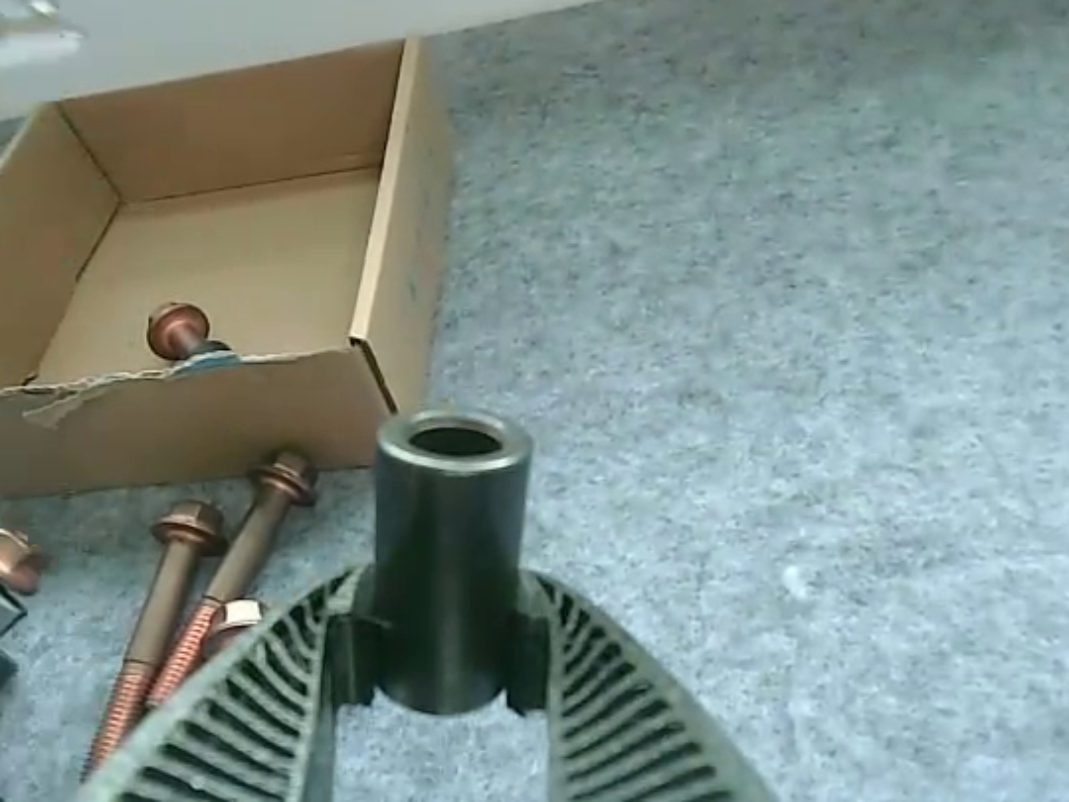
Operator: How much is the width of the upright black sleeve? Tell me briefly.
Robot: To fit around the upright black sleeve, the fingers should spread 0.7 inches.
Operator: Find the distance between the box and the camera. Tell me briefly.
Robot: Along the camera's viewing axis, the box is 13.2 inches out.
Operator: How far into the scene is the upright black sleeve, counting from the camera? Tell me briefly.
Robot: The upright black sleeve appears at a camera distance of 3.9 inches.
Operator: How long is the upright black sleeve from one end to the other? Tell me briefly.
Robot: The estimate for the length of the upright black sleeve is 1.5 inches.
